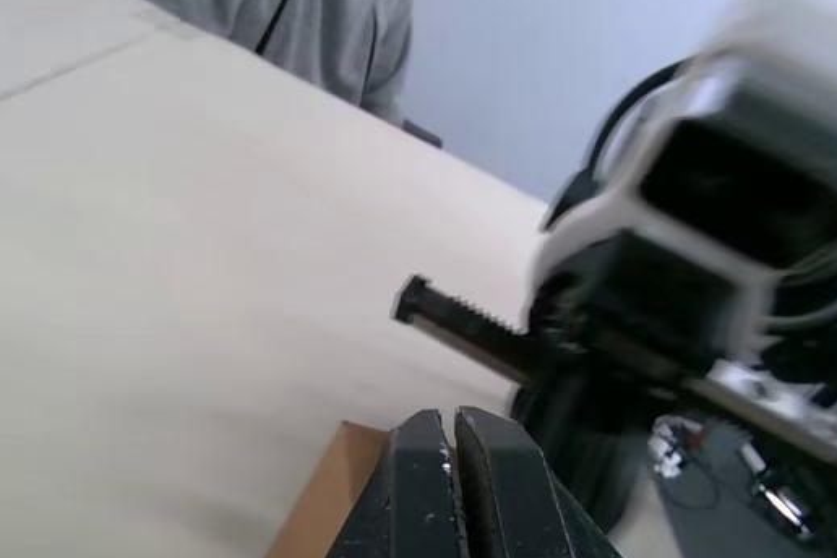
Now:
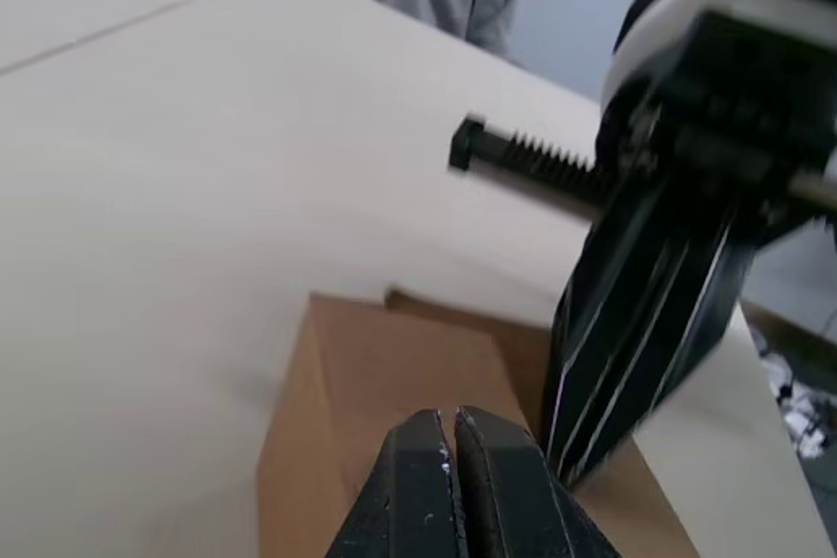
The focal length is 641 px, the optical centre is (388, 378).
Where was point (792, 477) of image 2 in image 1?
out of view
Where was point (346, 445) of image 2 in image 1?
out of view
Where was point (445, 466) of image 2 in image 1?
on the gripper
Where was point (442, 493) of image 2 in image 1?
on the gripper
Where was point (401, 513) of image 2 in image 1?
on the gripper
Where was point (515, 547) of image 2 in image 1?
on the gripper
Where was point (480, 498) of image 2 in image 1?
on the gripper
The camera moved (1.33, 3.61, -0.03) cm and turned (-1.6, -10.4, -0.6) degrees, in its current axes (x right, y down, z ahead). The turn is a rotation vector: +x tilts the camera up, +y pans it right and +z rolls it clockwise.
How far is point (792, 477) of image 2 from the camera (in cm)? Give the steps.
In image 1: out of view, so can't triangulate
Depth: about 26.4 cm
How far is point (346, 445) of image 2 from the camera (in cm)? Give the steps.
In image 1: out of view, so can't triangulate
Depth: about 10.4 cm
